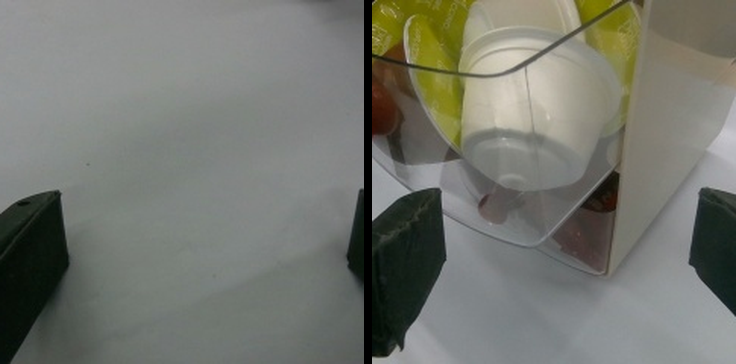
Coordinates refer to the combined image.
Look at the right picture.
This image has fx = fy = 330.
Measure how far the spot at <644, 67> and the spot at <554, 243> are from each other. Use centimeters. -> 11.6 centimeters
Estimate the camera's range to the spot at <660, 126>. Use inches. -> 5.2 inches
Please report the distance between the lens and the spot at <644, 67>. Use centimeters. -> 9.4 centimeters
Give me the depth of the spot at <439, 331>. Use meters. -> 0.187 meters
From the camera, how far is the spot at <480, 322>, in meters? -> 0.189 meters
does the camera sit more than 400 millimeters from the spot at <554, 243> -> No
